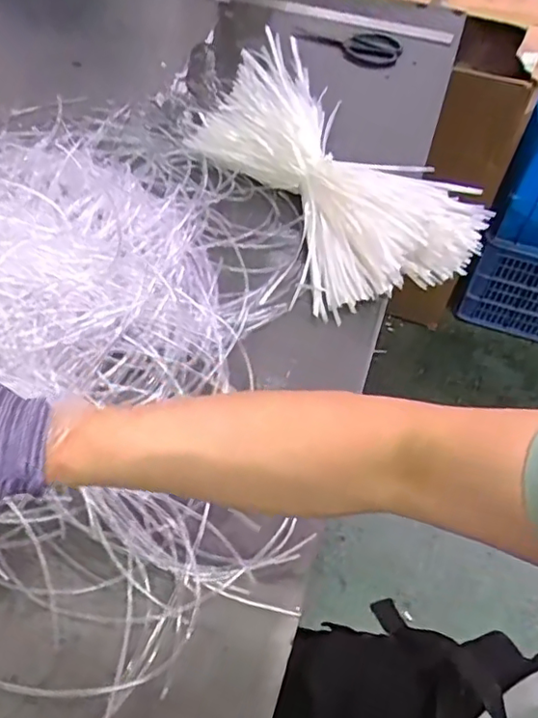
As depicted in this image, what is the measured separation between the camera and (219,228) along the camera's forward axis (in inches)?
28.99

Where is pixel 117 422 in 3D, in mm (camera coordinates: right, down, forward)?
(-82, 34, 312)

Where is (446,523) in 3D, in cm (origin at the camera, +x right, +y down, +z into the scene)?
(10.7, 9.9, 34.7)

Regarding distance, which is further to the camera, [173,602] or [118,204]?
[118,204]

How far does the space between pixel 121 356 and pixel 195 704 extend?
0.316 meters

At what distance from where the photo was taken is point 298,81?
2.679ft

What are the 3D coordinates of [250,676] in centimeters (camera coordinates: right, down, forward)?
(-1.6, 26.4, 48.1)

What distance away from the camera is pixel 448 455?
0.330m

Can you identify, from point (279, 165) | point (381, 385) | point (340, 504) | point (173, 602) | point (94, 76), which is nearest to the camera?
point (340, 504)

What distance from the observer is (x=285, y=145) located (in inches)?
30.24

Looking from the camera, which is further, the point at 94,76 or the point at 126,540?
the point at 94,76

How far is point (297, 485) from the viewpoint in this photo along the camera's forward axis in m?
0.344

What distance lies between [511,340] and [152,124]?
118.3 cm

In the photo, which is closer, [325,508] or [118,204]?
[325,508]

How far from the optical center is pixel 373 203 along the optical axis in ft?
2.225

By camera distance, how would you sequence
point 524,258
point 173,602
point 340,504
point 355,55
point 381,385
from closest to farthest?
point 340,504
point 173,602
point 355,55
point 524,258
point 381,385

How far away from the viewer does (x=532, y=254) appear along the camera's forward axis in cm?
136.9

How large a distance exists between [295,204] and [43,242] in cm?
36.1

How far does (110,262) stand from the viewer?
0.559 m

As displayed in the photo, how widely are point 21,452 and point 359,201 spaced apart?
1.694 ft

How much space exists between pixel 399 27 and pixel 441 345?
833 millimetres

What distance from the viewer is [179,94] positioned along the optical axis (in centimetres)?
81.9

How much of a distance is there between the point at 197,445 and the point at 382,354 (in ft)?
4.180
